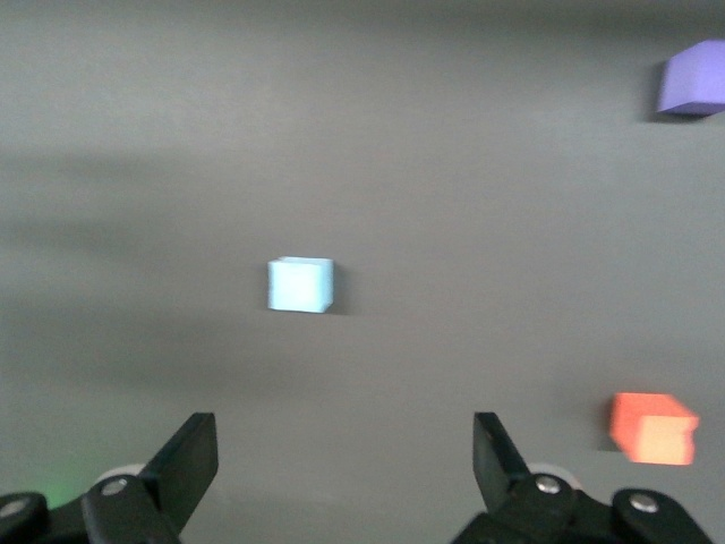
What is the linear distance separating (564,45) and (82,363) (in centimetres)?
77.3

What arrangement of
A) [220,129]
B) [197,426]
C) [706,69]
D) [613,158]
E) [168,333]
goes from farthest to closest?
[168,333], [220,129], [613,158], [706,69], [197,426]

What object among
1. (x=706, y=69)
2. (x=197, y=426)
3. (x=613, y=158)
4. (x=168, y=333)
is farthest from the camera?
(x=168, y=333)

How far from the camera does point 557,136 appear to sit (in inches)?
20.66

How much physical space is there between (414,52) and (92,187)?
0.459 metres

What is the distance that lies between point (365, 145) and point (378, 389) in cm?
32.5

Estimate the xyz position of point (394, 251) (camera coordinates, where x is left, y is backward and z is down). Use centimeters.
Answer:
(-3.8, -56.8, -2.9)

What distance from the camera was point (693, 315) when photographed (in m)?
0.547

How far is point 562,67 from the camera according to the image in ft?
1.675

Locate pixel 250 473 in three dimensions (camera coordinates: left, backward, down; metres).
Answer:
(0.170, -0.645, 0.295)

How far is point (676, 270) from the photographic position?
1.769 feet

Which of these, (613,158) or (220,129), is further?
(220,129)

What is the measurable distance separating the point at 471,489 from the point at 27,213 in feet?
2.409

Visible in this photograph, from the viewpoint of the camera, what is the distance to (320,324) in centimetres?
59.6

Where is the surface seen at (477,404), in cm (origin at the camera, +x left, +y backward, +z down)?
(-15.2, -59.4, 17.7)

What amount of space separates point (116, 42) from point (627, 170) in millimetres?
657

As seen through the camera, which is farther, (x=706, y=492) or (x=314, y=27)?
(x=706, y=492)

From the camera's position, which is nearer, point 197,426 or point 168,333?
point 197,426

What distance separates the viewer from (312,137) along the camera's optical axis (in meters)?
0.552

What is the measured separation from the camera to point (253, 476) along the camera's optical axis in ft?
2.119

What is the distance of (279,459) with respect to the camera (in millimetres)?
637

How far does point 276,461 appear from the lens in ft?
2.093

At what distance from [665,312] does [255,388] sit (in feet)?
1.811
